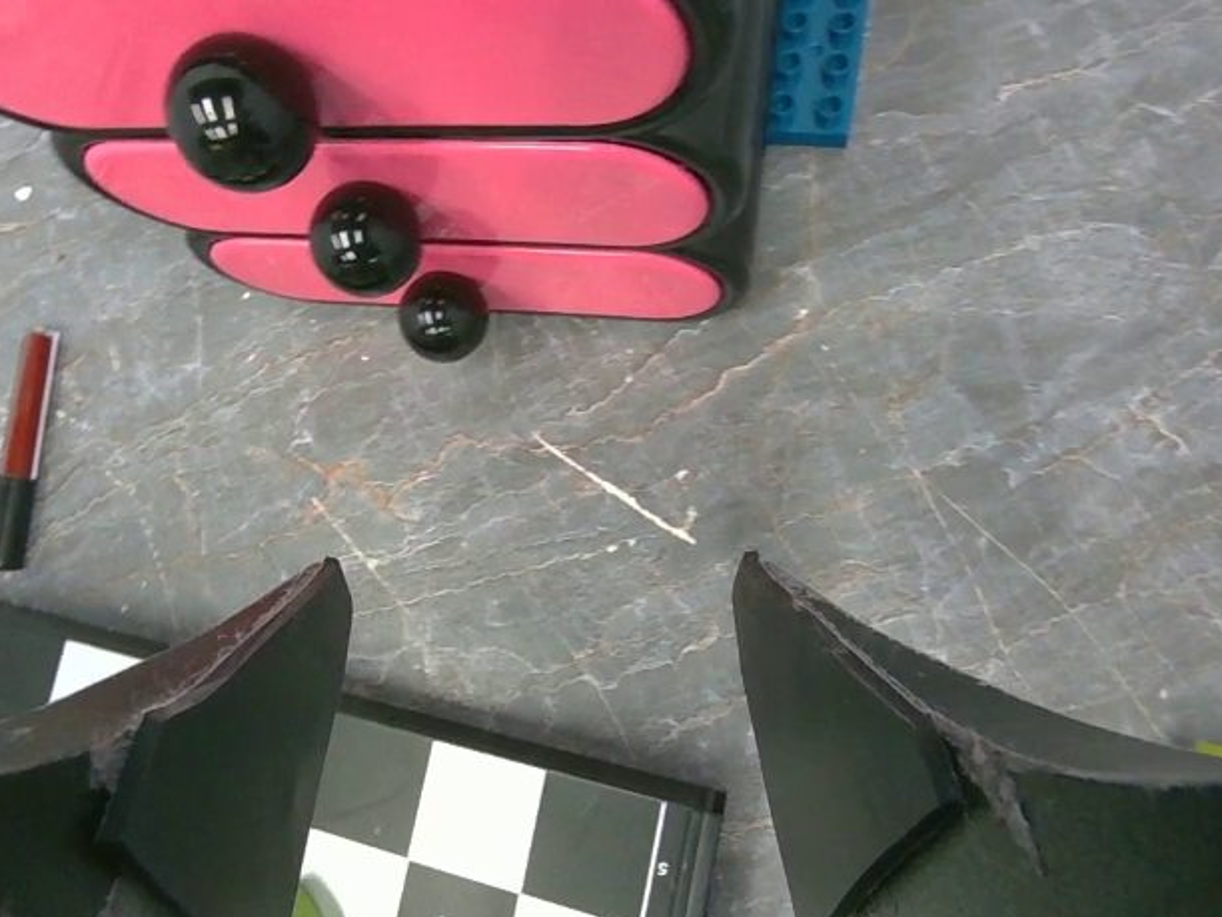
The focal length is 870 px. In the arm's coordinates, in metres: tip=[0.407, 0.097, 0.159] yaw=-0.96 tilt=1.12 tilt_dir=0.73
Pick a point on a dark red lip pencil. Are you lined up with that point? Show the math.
Dark red lip pencil: at (18, 450)
Spot straight below the gripper: (650, 626)
Error right in the picture ≈ -0.259 m
Error up in the picture ≈ 0.073 m
Picture right, in the arm's axes = (cos(yaw), sin(yaw)) = (cos(-0.96), sin(-0.96)) = (0.574, -0.819)
Picture up, in the arm's axes = (-sin(yaw), cos(yaw)) = (0.819, 0.574)
Move = error right · picture right + error up · picture up = -0.259 · (0.574, -0.819) + 0.073 · (0.819, 0.574) = (-0.089, 0.254) m
New position = tip + move = (0.407, 0.097) + (-0.089, 0.254) = (0.318, 0.351) m
Length of the move = √((-0.089)² + 0.254²) = 0.269 m
Lined up (within 0.02 m)? 0.269 ≥ 0.02, so no
